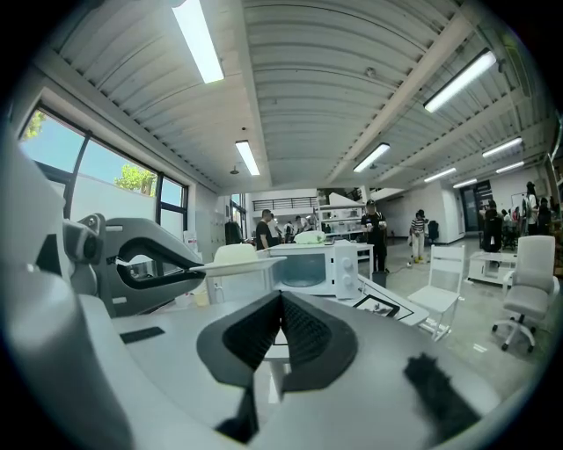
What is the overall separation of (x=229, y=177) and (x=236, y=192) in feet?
2.045

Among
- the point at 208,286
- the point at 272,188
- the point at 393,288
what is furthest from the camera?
the point at 272,188

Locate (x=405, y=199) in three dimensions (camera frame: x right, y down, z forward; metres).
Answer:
(4.864, -1.012, 4.089)

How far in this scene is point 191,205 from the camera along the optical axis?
9.515 ft

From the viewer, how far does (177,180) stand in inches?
100.29

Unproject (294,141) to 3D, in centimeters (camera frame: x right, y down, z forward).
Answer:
(21.5, -159.6, 225.4)

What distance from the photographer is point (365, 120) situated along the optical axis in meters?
1.634

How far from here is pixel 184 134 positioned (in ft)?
5.325

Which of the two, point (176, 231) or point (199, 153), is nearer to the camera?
point (199, 153)

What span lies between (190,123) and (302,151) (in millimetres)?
2139

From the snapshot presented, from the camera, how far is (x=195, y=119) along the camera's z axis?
4.616ft

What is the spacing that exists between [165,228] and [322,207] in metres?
3.936

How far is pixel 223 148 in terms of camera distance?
2213 millimetres

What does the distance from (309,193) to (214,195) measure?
3247 millimetres

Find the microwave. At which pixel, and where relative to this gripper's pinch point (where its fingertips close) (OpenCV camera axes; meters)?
[310, 269], offset (0.143, 0.161, 0.513)

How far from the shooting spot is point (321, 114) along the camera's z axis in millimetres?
1611

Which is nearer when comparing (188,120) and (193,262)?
(193,262)

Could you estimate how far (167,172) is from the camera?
2.126m
